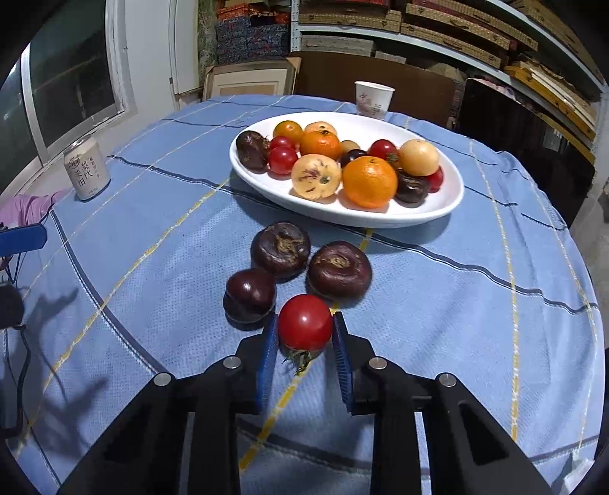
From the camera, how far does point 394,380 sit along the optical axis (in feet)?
0.217

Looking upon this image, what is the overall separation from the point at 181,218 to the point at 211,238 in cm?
4.7

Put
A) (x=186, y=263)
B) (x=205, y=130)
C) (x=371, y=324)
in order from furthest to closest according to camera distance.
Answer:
(x=205, y=130) → (x=186, y=263) → (x=371, y=324)

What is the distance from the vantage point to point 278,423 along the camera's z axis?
99 millimetres

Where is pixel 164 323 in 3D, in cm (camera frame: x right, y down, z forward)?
(-9.5, 4.2, 13.2)

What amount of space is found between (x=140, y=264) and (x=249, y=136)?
0.153m

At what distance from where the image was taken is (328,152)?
0.217 m

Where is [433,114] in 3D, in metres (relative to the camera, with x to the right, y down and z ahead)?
(0.641, -0.726, 0.883)

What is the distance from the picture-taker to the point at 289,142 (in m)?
0.228

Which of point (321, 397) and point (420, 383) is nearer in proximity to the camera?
point (420, 383)

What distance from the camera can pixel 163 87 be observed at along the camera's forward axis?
92.0 cm

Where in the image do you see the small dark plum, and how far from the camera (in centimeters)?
(250, 292), 11.8 centimeters

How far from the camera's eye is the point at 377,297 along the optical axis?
0.151m

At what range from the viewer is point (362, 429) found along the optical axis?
97 millimetres

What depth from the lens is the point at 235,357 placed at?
0.079 metres

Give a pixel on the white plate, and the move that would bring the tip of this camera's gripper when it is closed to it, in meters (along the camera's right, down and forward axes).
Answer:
(438, 213), offset (0.099, -0.071, 0.027)

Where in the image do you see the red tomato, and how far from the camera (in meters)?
[305,322], 0.110 meters

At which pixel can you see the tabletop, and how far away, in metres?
(476, 305), 0.145 metres

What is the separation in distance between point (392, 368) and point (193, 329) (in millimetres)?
116

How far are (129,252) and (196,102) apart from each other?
161.5cm

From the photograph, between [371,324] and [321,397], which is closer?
[321,397]
